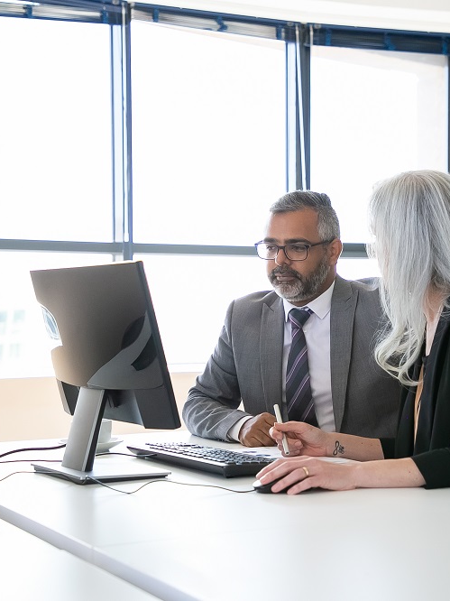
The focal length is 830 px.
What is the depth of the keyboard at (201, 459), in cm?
188.4
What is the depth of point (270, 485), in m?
1.608
